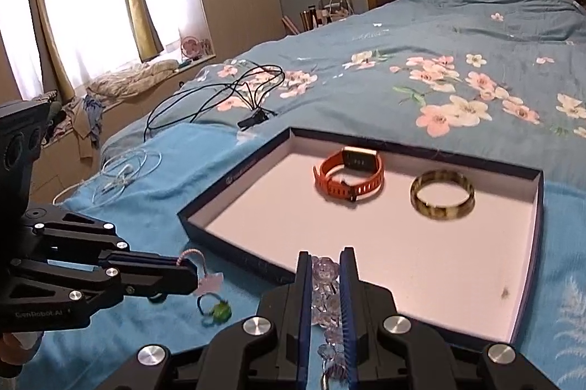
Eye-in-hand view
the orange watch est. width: 7.1 centimeters.
